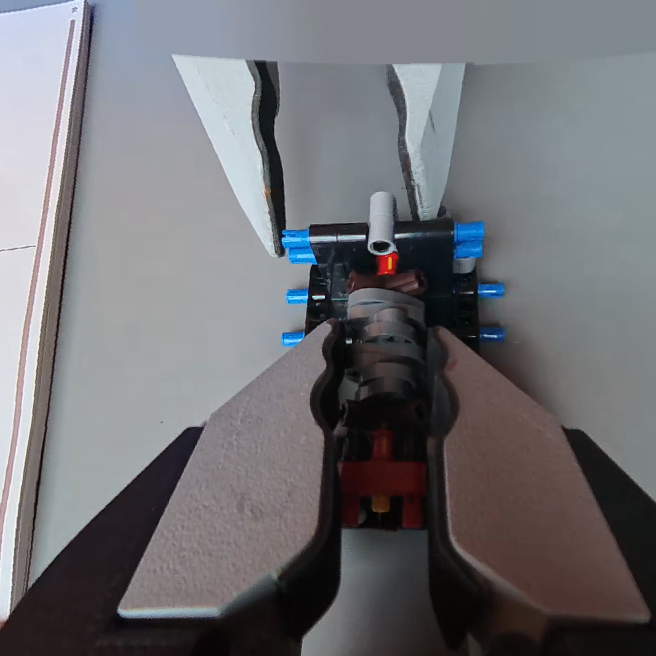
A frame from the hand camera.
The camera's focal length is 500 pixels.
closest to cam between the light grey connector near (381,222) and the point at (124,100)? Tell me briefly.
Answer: The light grey connector near (381,222), it seems.
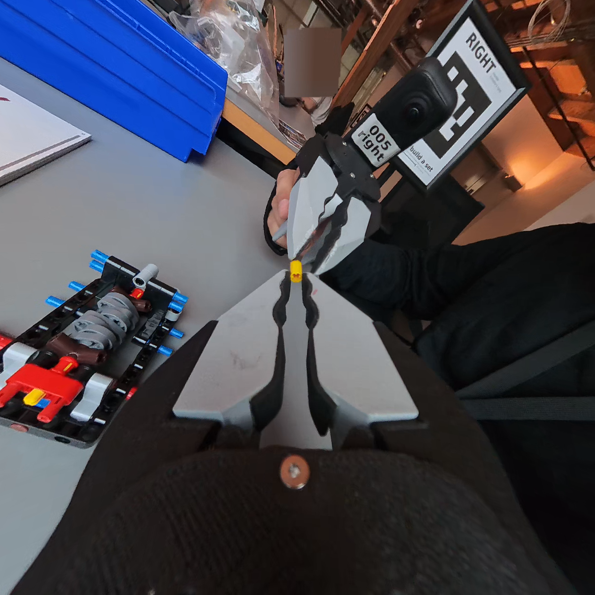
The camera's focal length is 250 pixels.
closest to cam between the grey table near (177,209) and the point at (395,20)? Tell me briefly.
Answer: The grey table near (177,209), it seems.
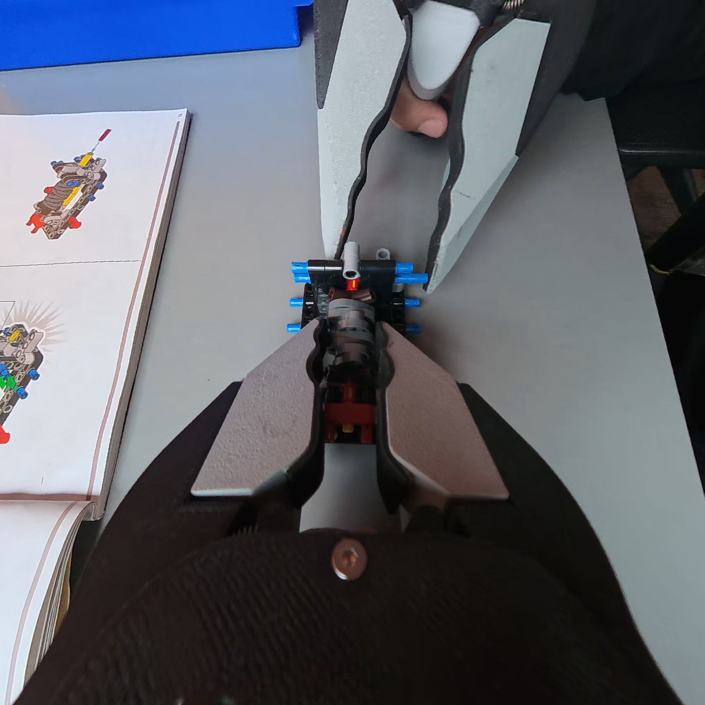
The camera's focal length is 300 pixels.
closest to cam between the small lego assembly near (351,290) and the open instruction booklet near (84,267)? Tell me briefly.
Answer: The small lego assembly, it seems.
